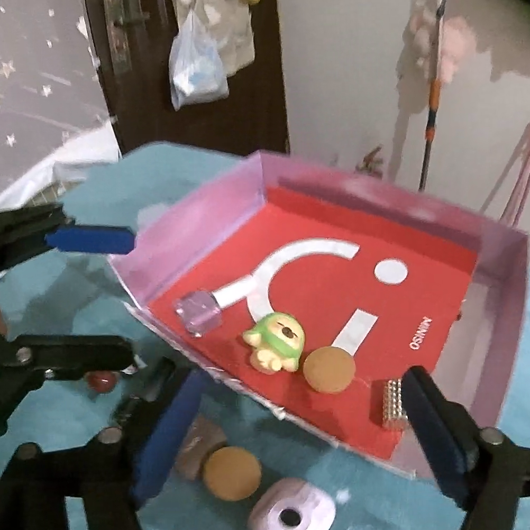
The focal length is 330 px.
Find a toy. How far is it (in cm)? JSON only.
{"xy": [275, 336], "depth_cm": 23.0}
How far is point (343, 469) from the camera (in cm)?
19.5
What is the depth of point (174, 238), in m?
0.310
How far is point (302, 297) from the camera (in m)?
0.299
